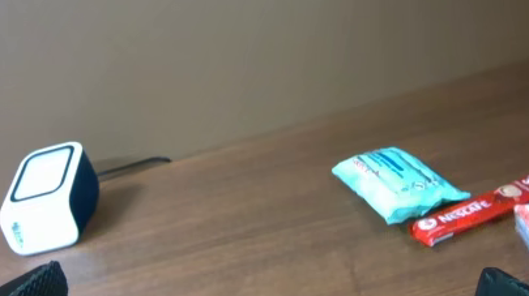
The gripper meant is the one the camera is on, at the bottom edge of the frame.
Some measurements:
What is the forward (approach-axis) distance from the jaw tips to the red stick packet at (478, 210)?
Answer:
22.7 cm
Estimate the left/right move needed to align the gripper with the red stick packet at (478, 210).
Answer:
17.5 cm to the right
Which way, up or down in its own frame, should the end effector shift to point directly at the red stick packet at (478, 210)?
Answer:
down
